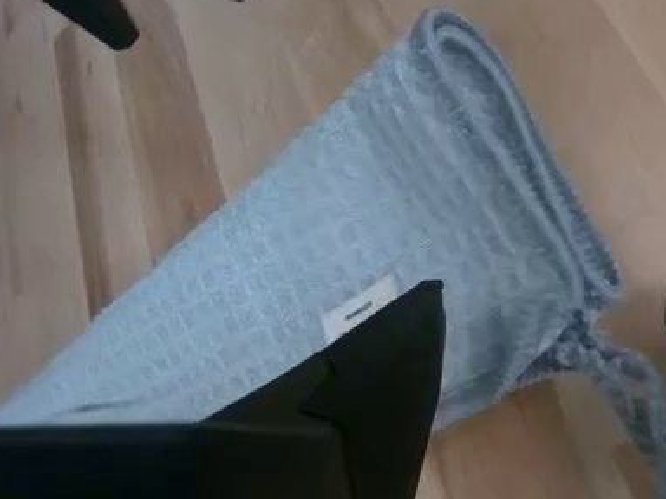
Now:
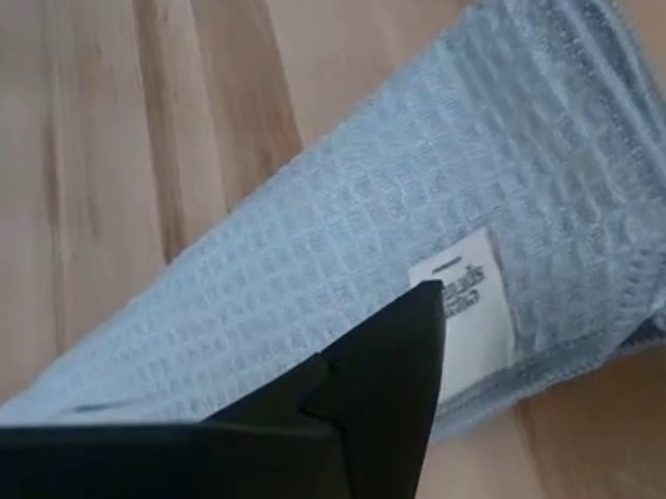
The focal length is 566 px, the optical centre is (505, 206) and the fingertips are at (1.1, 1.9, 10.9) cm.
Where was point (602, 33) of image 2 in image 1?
[492, 94]
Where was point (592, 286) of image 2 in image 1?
[489, 328]
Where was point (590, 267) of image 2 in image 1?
[486, 311]
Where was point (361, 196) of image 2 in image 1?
[276, 247]
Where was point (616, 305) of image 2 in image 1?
[510, 347]
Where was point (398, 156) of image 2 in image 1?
[311, 208]
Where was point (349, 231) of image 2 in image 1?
[268, 281]
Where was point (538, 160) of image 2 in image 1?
[436, 213]
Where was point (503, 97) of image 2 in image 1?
[401, 156]
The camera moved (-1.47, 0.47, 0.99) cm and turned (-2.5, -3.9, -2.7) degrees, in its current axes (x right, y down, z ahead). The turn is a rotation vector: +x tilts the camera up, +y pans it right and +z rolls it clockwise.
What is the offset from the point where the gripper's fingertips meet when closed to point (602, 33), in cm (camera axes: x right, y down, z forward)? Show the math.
Match in image 1: (492, 94)
Lens distortion: small
Without the rotation = (492, 94) rotated by (2.5, 3.9, 2.7) degrees = (537, 68)
Parallax in x = 537 - 602 = -65 px
Pixels from centre = 537 - 505 = 32 px
Depth = (focal length × move right - pixels from centre × move ahead) / parallax = (566 × (-1.47) - 32 × 0.99) / (-65) = (-832.02 - 31.68) / (-65) = -863.7 / (-65) = 13.3 cm
Right of the camera = (x - centre x) × depth / focal length = (602 - 505) × 13.3 / 566 = 2.3 cm
Down from the camera = (y - centre y) × depth / focal length = (33 - 206) × 13.3 / 566 = -4.1 cm
Offset = (right, down, depth) - fingertips = (2.3, -4.1, 13.3) - (1.1, 1.9, 10.9) = (1.2, -6.0, 2.4) cm
Is that point where the fingertips would close? no
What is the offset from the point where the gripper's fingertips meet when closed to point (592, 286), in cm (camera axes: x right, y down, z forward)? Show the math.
Match in image 1: (489, 328)
Lens distortion: small
Without the rotation = (489, 328) rotated by (2.5, 3.9, 2.7) degrees = (522, 302)
Parallax in x = 522 - 592 = -70 px
Pixels from centre = 522 - 505 = 17 px
Depth = (focal length × move right - pixels from centre × move ahead) / parallax = (566 × (-1.47) - 17 × 0.99) / (-70) = (-832.02 - 16.83) / (-70) = -848.85 / (-70) = 12.1 cm
Right of the camera = (x - centre x) × depth / focal length = (592 - 505) × 12.1 / 566 = 1.9 cm
Down from the camera = (y - centre y) × depth / focal length = (286 - 206) × 12.1 / 566 = 1.7 cm
Offset = (right, down, depth) - fingertips = (1.9, 1.7, 12.1) - (1.1, 1.9, 10.9) = (0.8, -0.2, 1.2) cm
Is that point where the fingertips would close? maybe
